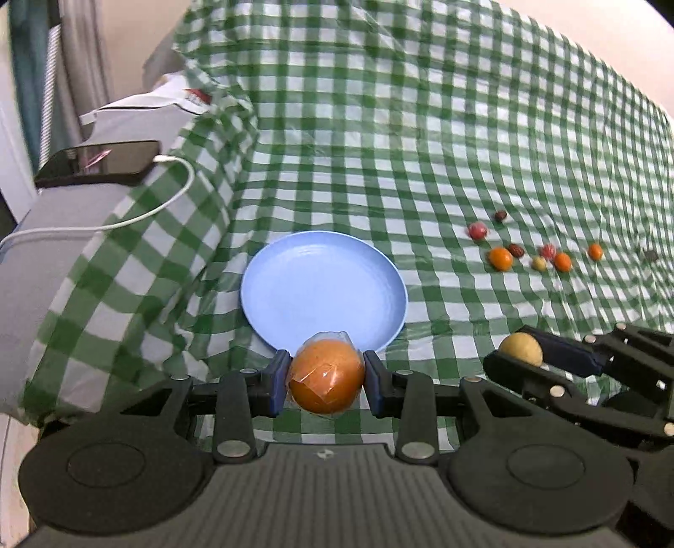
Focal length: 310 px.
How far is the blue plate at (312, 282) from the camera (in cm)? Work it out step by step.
Real span ≈ 20.0 cm
Opposite edges: (241, 296), (404, 287)
Span in pixels = √((404 - 241)² + (296 - 287)²) = 163 px
Depth = focal length · real span / span in pixels = 310 · 20.0 / 163 = 38.0 cm
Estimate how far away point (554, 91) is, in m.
0.54
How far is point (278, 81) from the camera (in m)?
0.54
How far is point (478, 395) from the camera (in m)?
0.08
